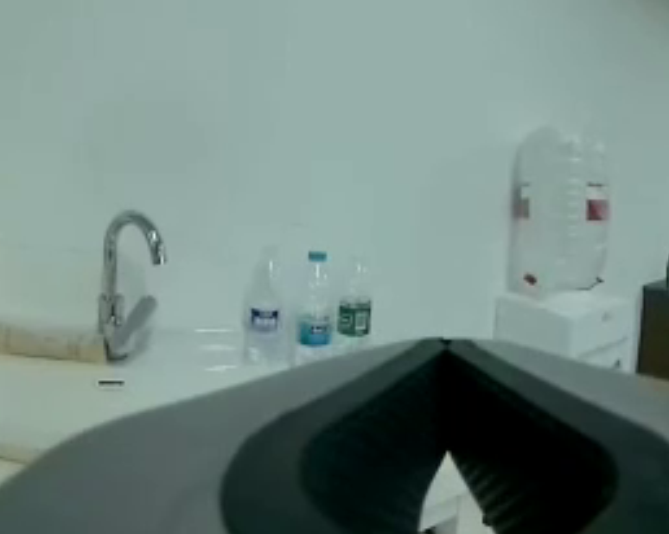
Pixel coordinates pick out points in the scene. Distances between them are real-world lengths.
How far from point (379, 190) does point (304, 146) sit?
202 millimetres

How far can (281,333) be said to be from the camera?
0.771 metres

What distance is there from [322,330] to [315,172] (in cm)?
32.2

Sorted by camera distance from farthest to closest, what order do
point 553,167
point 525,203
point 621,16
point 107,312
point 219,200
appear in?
1. point 621,16
2. point 525,203
3. point 553,167
4. point 219,200
5. point 107,312

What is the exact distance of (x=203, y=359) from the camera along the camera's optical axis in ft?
2.495

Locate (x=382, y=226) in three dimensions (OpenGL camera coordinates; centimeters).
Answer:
(10.8, 9.0, -90.7)

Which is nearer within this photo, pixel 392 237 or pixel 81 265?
pixel 81 265

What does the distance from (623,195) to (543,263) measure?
2.364 ft

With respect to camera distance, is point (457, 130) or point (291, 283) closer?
point (291, 283)

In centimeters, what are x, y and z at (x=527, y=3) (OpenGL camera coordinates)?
(59.7, 82.9, -94.8)

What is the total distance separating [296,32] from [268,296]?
0.546 metres

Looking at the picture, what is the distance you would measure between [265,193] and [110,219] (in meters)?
0.294

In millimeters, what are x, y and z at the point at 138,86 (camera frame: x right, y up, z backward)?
(-380, 307, -672)

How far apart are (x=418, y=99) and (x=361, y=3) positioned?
274 millimetres

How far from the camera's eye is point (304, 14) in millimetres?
739

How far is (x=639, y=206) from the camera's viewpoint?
1352 mm

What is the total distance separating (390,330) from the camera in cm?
96.8

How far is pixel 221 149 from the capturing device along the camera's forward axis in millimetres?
751

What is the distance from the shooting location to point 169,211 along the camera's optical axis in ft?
2.439

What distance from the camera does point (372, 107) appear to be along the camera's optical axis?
83.9 cm

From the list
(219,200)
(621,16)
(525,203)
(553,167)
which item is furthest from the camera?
(621,16)

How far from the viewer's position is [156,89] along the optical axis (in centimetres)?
68.4

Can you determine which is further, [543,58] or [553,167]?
[543,58]
